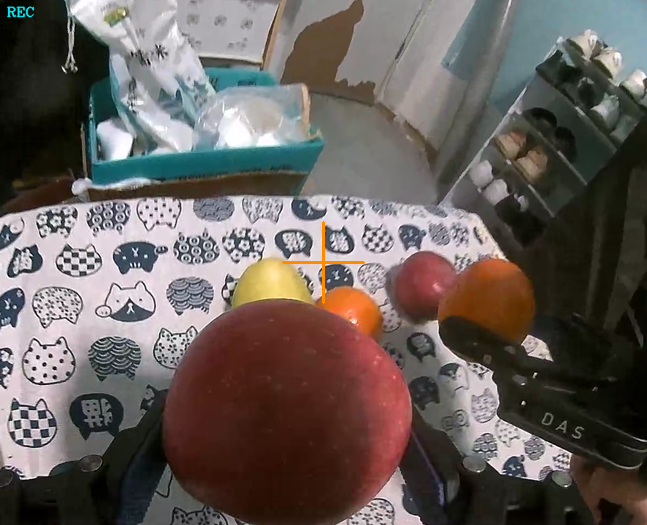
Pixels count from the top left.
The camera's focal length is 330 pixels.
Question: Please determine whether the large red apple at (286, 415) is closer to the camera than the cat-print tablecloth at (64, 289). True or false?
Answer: True

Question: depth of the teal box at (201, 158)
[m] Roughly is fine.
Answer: 0.41 m

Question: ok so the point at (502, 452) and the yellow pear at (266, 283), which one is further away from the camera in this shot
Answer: The point at (502, 452)

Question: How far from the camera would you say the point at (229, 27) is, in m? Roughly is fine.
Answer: 0.52 m

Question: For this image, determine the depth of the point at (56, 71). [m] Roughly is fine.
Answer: 0.31 m

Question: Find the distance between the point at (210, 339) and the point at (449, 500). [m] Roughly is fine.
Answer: 0.08 m

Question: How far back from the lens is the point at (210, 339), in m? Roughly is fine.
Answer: 0.08 m

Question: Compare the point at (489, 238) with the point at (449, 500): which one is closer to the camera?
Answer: The point at (449, 500)

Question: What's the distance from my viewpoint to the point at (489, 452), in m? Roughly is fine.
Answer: 0.28 m

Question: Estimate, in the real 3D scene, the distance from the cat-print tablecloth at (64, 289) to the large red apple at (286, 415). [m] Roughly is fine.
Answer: 0.23 m

